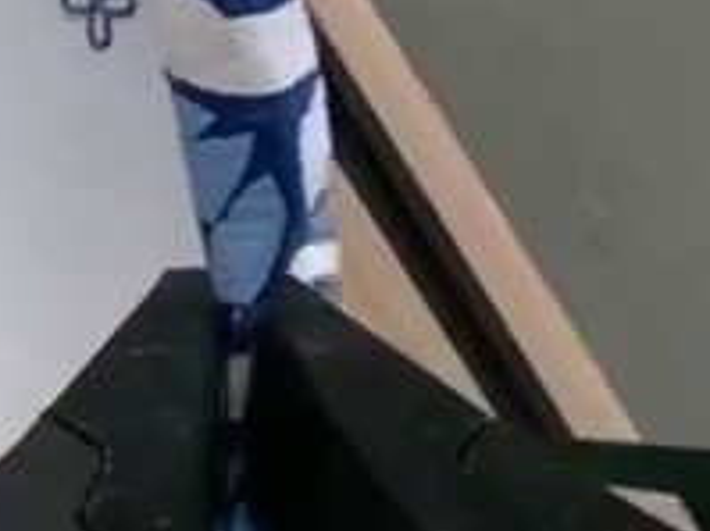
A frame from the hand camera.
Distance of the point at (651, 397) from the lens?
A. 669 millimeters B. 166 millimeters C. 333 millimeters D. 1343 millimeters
D
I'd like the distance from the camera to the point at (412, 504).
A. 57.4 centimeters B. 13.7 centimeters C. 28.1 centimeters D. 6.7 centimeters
D
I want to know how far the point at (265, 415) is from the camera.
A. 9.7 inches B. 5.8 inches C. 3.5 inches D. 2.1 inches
C
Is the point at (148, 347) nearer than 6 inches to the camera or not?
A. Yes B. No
A
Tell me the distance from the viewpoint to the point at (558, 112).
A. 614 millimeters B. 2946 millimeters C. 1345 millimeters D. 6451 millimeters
C
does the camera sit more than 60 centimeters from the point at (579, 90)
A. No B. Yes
B
